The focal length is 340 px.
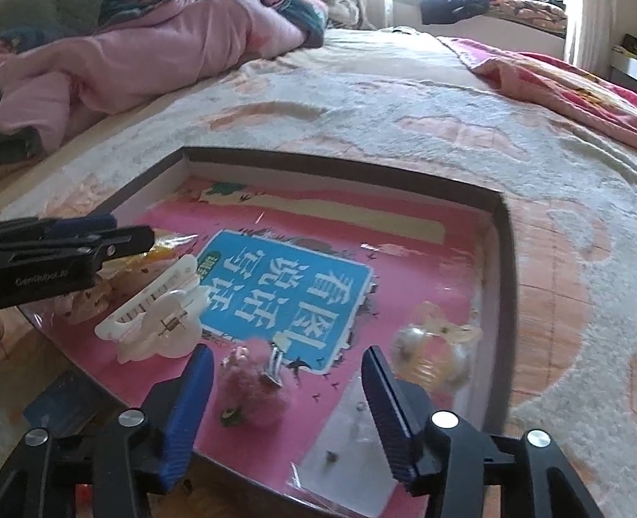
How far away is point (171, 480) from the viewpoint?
6.0 cm

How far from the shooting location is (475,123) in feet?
1.35

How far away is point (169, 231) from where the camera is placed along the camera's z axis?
262 mm

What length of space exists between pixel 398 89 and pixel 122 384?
0.58 m

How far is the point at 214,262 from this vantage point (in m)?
0.23

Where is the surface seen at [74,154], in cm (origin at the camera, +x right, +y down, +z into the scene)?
(-41.0, -18.4, 44.6)

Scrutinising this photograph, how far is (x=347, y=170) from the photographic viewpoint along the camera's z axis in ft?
0.87

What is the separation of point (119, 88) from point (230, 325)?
64.2 cm

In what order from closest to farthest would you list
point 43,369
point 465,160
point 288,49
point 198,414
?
point 198,414 → point 43,369 → point 465,160 → point 288,49

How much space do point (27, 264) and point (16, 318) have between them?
6.18 inches

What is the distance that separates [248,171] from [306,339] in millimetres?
186

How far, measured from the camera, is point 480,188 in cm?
22.7

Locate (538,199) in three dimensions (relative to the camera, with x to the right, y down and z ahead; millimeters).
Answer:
(225, -61, 285)

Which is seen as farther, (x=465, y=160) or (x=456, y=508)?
(x=465, y=160)

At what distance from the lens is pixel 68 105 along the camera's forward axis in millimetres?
507

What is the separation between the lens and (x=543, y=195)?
0.29m

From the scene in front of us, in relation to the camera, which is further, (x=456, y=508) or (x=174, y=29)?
(x=174, y=29)

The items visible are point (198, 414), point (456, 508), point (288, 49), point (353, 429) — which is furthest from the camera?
point (288, 49)

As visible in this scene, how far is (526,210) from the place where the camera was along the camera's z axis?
0.894ft

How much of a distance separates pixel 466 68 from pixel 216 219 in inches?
30.77

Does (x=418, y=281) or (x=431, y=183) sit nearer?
(x=418, y=281)

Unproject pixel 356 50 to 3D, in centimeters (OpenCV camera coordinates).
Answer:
(12.9, -64.0, 89.3)

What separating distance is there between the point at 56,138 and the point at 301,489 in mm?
724
